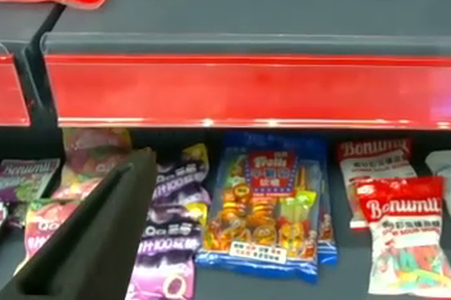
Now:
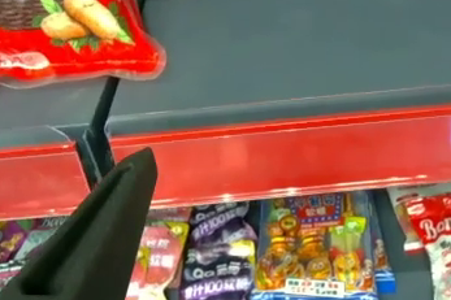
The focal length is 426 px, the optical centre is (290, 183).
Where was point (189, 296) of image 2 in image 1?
[138, 251]
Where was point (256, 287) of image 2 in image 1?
[203, 247]
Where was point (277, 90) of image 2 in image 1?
[203, 28]
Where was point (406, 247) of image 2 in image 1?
[352, 224]
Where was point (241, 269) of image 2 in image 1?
[191, 230]
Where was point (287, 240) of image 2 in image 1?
[238, 206]
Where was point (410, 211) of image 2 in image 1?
[359, 190]
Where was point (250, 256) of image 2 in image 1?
[201, 218]
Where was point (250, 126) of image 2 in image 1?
[173, 57]
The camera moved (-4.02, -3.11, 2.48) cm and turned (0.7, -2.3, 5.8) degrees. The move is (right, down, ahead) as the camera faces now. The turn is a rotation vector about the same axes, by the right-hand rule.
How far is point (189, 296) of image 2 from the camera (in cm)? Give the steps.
Same point in image 1: (138, 251)
Lens distortion: small
Without the rotation = (138, 251) rotated by (-0.7, 2.3, -5.8) degrees = (164, 269)
Disparity in y = 269 − 296 = -27 px
Pixels from centre = 269 − 183 = 86 px
Depth = (focal length × move down − pixels from centre × move ahead) ÷ disparity = (426 × (-3.11) − 86 × 2.48) ÷ (-27) = (-1324.86 − 213.28) ÷ (-27) = -1538.14 ÷ (-27) = 57.0 cm
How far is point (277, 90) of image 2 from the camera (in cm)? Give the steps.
Same point in image 1: (203, 28)
Lens distortion: small
Without the rotation = (203, 28) rotated by (-0.7, 2.3, -5.8) degrees = (206, 44)
Disparity in x = 206 − 277 = -71 px
Pixels from centre = 206 − 290 = -84 px
Depth = (focal length × move right − pixels from centre × move ahead) ÷ disparity = (426 × (-4.02) − (-84) × 2.48) ÷ (-71) = (-1712.52 − (-208.32)) ÷ (-71) = -1504.2 ÷ (-71) = 21.2 cm
